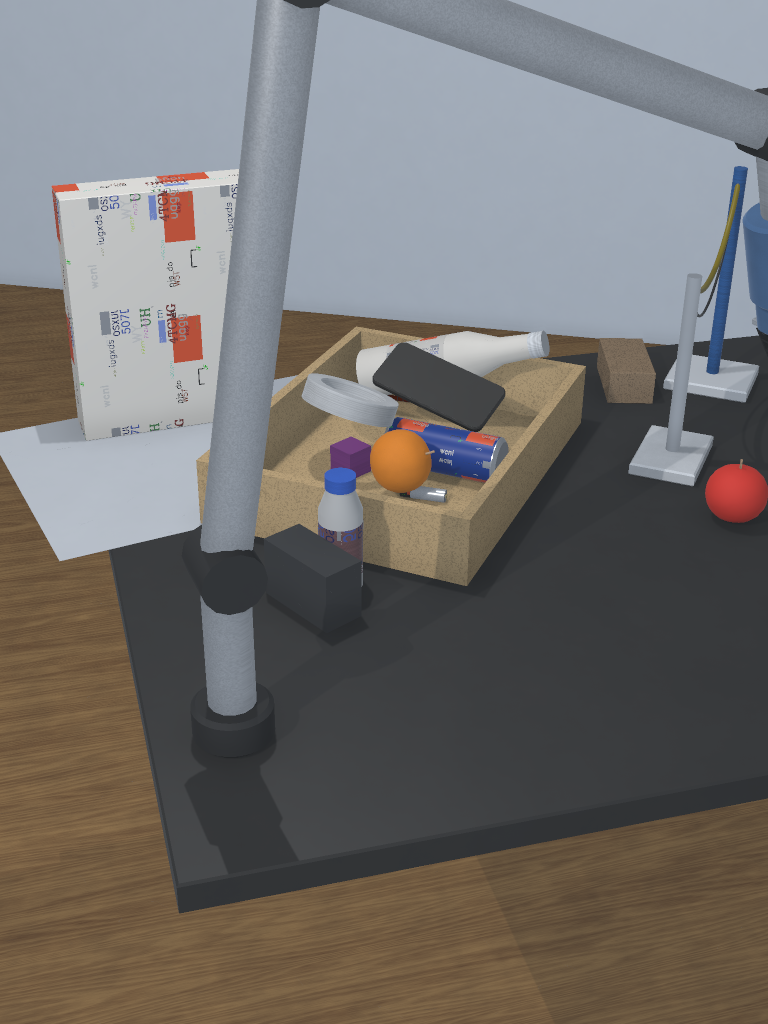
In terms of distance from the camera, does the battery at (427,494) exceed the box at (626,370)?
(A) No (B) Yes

A

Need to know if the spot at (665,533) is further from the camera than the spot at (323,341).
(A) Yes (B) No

B

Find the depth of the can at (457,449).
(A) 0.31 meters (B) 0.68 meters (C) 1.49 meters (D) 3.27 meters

C

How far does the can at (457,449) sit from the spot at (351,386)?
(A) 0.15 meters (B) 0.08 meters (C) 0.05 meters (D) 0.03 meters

A

